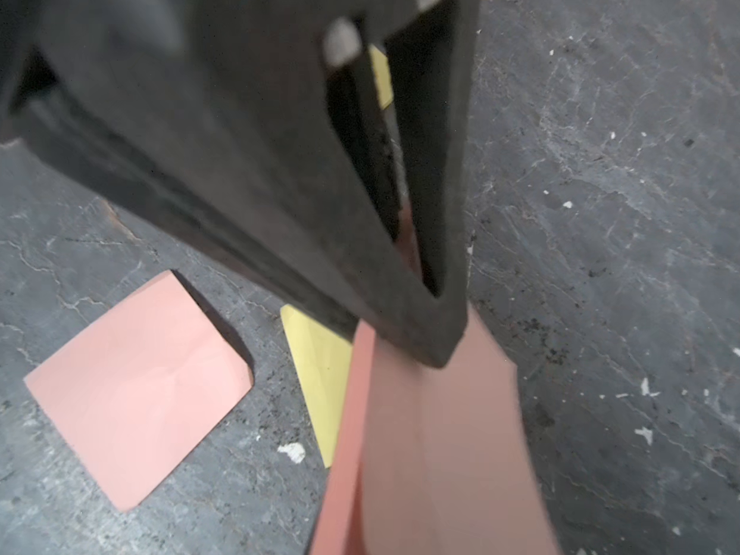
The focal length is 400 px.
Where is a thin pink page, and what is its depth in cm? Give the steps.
Location: (145, 380)
Opposite edges: (91, 324), (192, 448)
Size in pixels = sqrt((192 - 91)^2 + (448 - 324)^2) = 160 px
Real size ≈ 7.3 cm
Depth = focal length * real size / size in pixels = 400 * 7.3 / 160 = 18.2 cm
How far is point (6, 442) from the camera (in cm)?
17.3
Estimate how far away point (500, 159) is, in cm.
26.0
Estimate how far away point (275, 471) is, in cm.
18.9
